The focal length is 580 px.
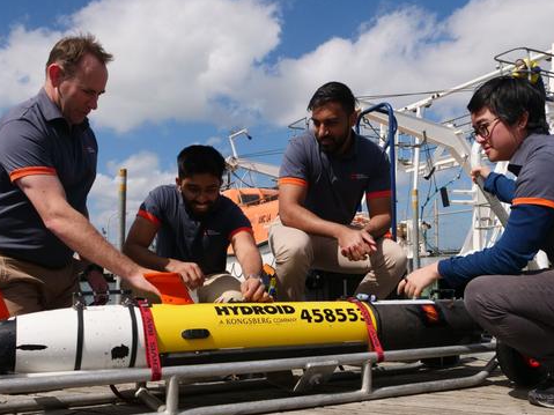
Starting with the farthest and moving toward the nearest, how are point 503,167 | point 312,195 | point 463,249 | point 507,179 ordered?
1. point 463,249
2. point 503,167
3. point 312,195
4. point 507,179

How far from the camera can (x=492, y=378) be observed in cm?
366

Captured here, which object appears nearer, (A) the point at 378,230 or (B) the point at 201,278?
(B) the point at 201,278

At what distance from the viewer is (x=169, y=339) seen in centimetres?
272

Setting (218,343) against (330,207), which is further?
(330,207)

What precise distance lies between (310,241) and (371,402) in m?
1.24

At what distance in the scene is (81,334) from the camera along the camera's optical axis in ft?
8.45

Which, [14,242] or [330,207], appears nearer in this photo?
[14,242]

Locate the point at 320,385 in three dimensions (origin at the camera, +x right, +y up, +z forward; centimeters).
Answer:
(26, -104, 341)

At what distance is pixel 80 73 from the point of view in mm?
3204

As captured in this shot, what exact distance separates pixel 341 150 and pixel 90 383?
2566 mm

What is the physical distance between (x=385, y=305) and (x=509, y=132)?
1.17m

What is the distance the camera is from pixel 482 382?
11.4ft

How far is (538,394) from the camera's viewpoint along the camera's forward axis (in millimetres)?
2853

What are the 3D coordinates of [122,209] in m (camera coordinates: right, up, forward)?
(-1.96, -0.03, 7.40)

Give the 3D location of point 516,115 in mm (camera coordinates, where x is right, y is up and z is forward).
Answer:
(1227, 474, 3003)

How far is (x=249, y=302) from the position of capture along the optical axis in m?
3.19

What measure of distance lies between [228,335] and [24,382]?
0.94 meters

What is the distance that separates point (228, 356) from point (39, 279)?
1.20 m

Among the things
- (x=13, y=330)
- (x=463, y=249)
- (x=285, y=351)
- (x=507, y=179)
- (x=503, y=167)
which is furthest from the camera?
(x=463, y=249)

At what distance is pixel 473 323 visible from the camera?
3.60 metres

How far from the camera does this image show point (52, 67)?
10.5ft

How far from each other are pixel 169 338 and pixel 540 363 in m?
1.89
